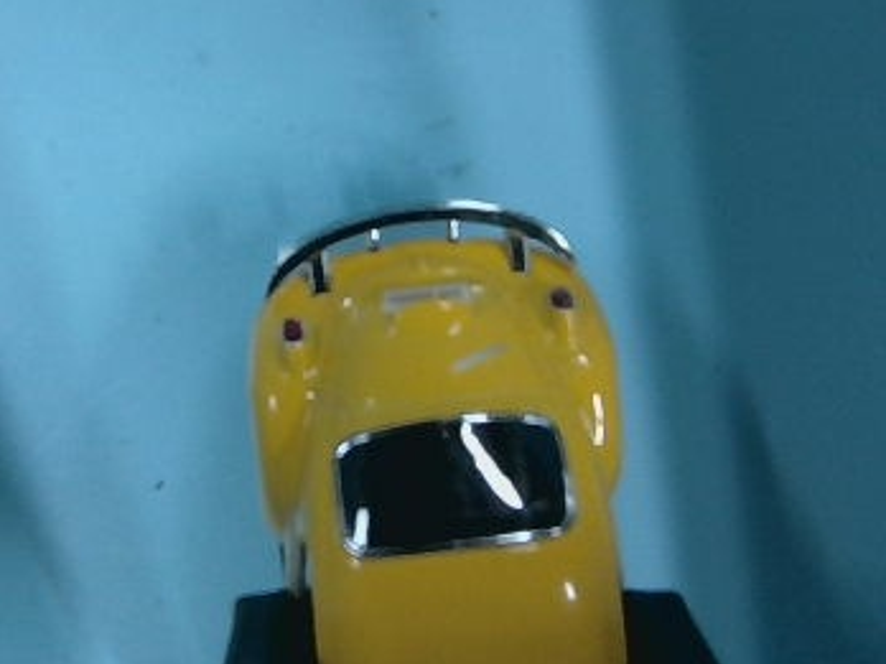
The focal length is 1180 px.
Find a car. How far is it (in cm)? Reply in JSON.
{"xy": [441, 566], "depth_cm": 13.4}
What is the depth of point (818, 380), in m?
0.188
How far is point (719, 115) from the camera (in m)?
0.175
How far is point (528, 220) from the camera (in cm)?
16.9
